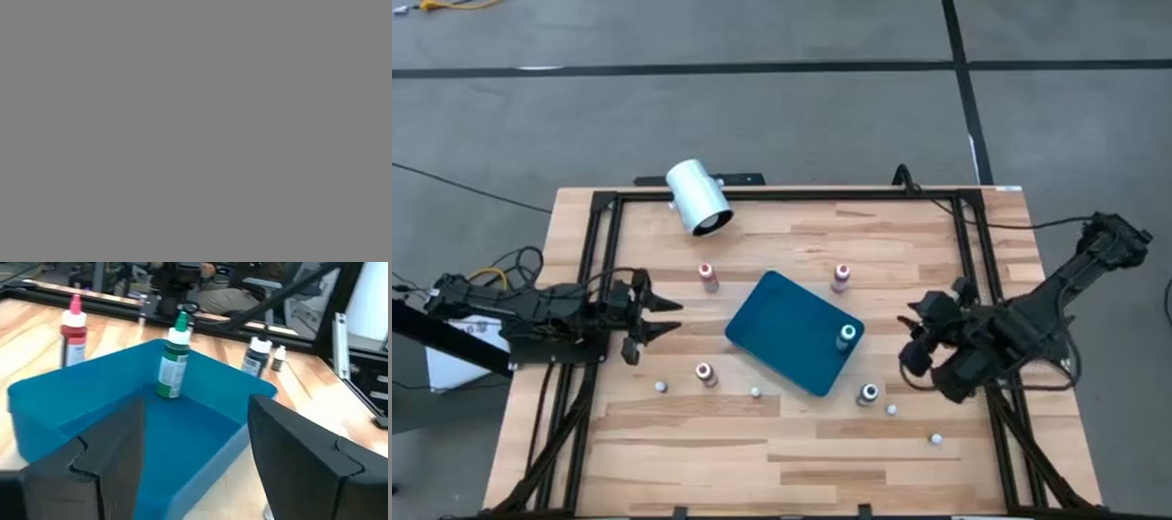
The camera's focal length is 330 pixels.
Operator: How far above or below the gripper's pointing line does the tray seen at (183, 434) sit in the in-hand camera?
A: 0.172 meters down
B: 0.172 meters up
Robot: A
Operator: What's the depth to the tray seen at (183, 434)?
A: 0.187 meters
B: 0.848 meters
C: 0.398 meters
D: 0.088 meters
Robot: C
